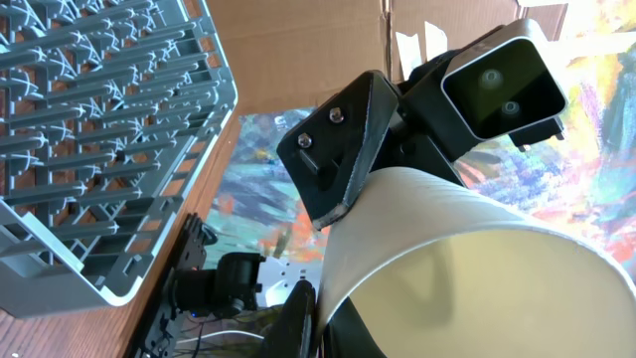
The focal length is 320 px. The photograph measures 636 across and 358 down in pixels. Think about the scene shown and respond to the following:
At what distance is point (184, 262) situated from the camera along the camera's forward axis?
21.83 inches

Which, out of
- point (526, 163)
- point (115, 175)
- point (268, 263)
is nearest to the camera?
point (115, 175)

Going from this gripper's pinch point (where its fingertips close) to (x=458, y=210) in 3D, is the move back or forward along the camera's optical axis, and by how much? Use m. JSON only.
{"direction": "back", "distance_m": 0.018}

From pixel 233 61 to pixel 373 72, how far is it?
2.428ft

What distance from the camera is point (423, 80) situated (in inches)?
6.66

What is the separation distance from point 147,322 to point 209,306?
0.089 meters

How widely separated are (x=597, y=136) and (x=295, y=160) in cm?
115.8

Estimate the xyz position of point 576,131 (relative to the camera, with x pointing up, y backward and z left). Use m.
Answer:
(0.142, -0.942, -0.760)

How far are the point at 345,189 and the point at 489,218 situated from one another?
0.054m

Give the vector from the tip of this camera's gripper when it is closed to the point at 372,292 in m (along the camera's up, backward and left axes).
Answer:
(-0.011, -0.033, -0.022)

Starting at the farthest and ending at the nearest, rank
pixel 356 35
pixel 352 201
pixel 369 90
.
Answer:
pixel 356 35 → pixel 369 90 → pixel 352 201

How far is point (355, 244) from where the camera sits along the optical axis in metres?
0.084

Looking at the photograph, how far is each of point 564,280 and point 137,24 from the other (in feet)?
1.989

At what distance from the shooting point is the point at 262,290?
0.459 m

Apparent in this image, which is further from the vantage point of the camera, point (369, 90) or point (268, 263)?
point (268, 263)

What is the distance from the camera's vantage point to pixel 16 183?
315 millimetres

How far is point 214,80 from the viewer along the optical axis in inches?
25.59

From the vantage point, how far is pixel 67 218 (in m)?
0.362

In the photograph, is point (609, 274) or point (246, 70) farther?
point (246, 70)

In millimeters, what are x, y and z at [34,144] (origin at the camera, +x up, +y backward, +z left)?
(32, -293, 261)

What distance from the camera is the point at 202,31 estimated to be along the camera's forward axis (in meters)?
0.609

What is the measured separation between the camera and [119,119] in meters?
0.428

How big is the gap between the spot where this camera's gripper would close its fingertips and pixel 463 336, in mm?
58

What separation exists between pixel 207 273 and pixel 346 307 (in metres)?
0.473

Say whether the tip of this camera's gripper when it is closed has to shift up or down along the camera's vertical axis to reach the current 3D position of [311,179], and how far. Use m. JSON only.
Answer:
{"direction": "up", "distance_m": 0.034}

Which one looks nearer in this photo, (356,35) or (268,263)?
(268,263)

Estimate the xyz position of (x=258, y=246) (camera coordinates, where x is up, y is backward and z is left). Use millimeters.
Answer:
(-232, -1136, 213)
